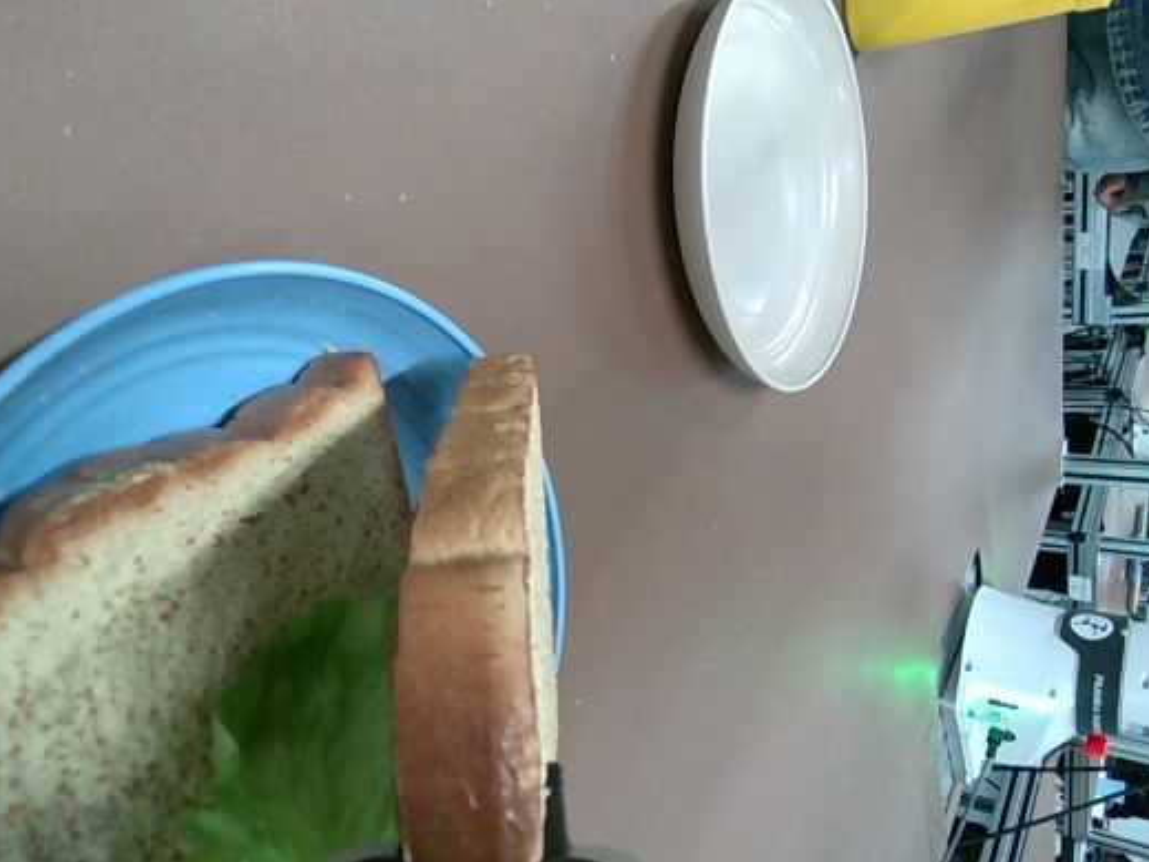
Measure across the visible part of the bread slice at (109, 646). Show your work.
Physical span: about 7.2 cm
Opposite edges: (29, 496), (194, 802)
Apparent span = sqrt((194 - 29)^2 + (802 - 496)^2) = 348 px
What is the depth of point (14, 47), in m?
0.18
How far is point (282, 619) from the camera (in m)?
0.20
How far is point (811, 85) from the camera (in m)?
0.47
